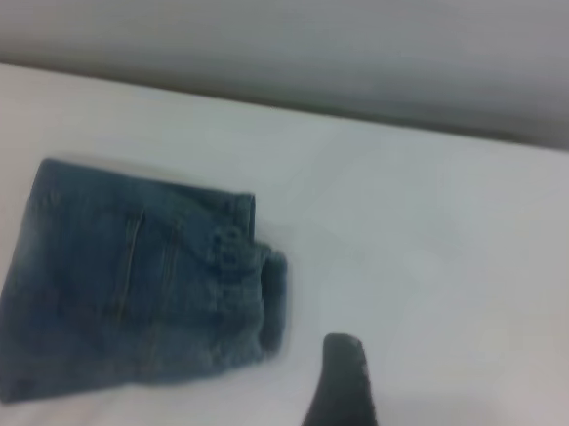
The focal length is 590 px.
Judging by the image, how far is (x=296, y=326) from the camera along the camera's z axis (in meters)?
0.591

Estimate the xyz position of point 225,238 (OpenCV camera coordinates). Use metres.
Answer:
(-0.057, 0.025, 0.571)

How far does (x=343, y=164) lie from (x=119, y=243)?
25.2 centimetres

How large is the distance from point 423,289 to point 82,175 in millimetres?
368

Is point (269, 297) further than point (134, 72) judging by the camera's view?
No

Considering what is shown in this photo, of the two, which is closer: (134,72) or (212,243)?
(212,243)

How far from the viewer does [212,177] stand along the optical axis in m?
0.654

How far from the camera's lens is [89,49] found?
772 mm

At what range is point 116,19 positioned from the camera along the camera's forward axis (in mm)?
702

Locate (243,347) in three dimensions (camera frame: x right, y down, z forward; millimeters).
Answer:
(-36, 117, 514)

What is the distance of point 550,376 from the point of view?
565 millimetres

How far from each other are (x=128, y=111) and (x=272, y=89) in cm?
19.5

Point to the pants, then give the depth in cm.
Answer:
(124, 279), 56.7 cm

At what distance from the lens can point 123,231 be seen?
58.8 cm

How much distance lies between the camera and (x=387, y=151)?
65.7cm

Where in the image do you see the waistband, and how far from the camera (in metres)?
(250,290), 0.543 metres

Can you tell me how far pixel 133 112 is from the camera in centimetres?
69.2

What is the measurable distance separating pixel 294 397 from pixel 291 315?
78 millimetres
